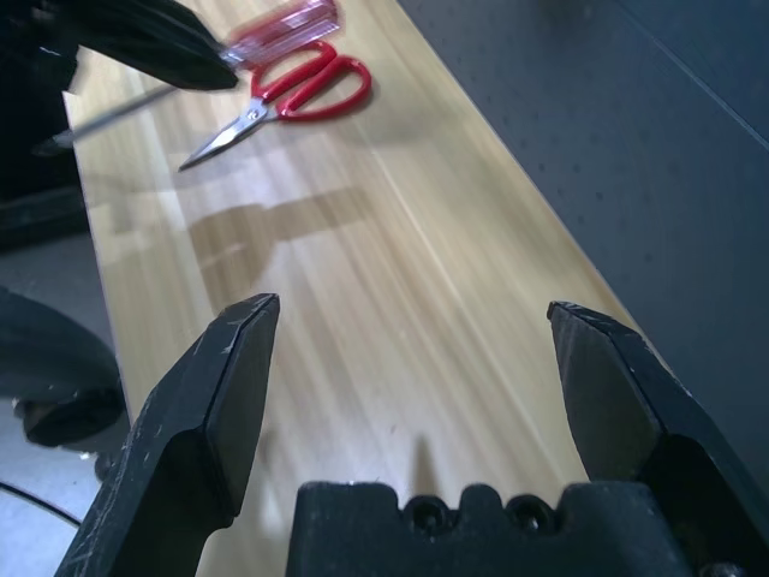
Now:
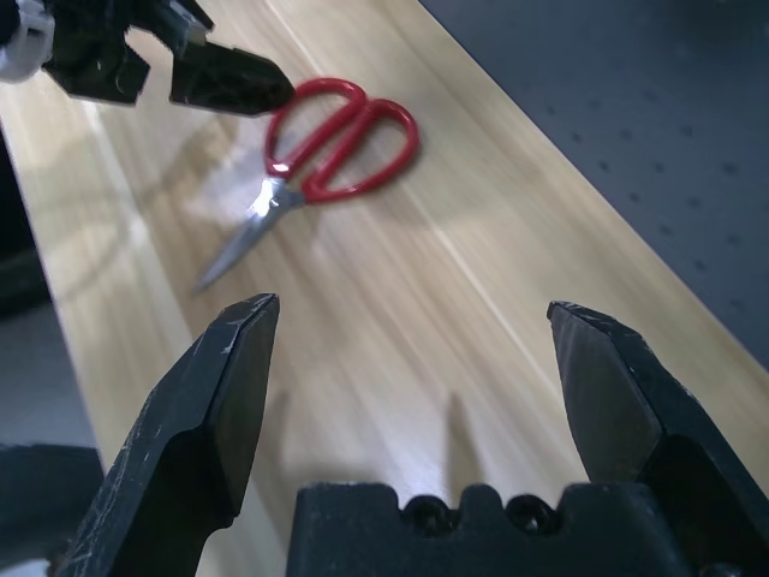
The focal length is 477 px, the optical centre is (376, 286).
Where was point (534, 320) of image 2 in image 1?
[431, 216]
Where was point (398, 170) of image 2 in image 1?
[352, 106]
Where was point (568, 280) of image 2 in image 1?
[463, 195]
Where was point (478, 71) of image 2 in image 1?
[429, 51]
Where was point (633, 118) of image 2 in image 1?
[519, 80]
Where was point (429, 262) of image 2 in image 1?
[362, 170]
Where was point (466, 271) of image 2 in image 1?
[388, 179]
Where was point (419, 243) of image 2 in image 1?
[357, 157]
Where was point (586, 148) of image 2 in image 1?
[493, 107]
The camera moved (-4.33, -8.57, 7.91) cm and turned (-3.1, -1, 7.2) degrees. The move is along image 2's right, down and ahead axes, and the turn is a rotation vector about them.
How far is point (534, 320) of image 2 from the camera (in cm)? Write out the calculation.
In image 1: (431, 216)
Lens distortion: small
Without the rotation = (431, 216) rotated by (3.1, 1, -7.2) degrees = (429, 182)
Shift in y = 182 - 320 = -138 px
Pixels from centre = 182 - 286 = -104 px
Depth = (focal length × move down - pixels from centre × move ahead) / shift = (477 × (-8.57) - (-104) × 7.91) / (-138) = (-4087.89 - (-822.64)) / (-138) = -3265.25 / (-138) = 23.7 cm
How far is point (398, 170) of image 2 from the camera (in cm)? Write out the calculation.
In image 1: (352, 106)
Lens distortion: small
Without the rotation = (352, 106) rotated by (3.1, 1, -7.2) degrees = (335, 80)
Shift in y = 80 - 170 = -90 px
Pixels from centre = 80 - 286 = -206 px
Depth = (focal length × move down - pixels from centre × move ahead) / shift = (477 × (-8.57) - (-206) × 7.91) / (-90) = (-4087.89 - (-1629.46)) / (-90) = -2458.43 / (-90) = 27.3 cm
